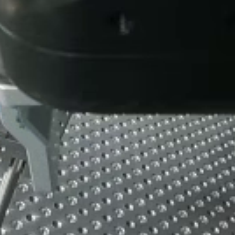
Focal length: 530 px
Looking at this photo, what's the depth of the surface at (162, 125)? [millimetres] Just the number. 566
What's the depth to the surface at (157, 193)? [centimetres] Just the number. 46.8
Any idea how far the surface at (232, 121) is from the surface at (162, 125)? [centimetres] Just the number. 10.7
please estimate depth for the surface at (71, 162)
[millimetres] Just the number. 460
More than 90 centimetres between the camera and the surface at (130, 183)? no
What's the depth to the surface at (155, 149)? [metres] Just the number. 0.525
